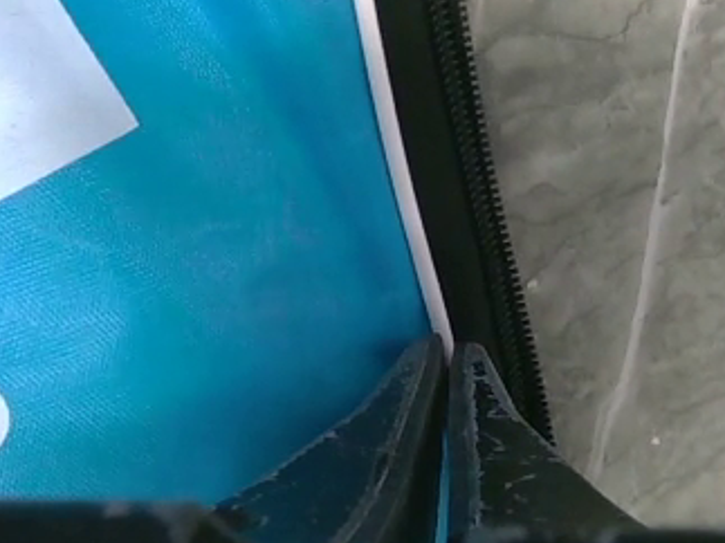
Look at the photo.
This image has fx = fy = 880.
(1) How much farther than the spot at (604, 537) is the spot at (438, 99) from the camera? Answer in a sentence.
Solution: How much farther the spot at (438, 99) is than the spot at (604, 537) from the camera: 4.6 inches.
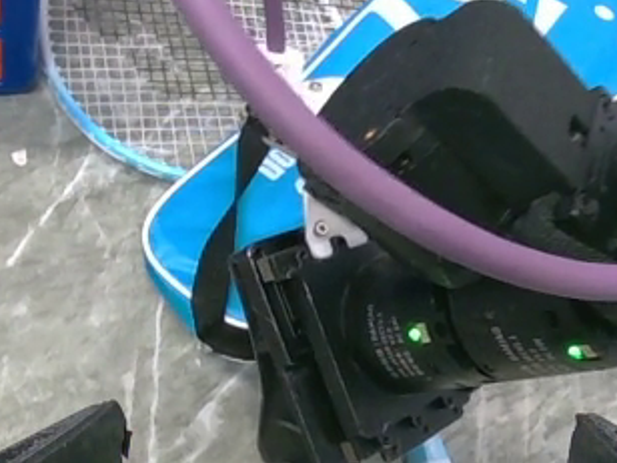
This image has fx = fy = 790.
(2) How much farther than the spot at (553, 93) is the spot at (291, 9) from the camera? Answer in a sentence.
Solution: How much farther the spot at (291, 9) is than the spot at (553, 93) from the camera: 14.3 inches.
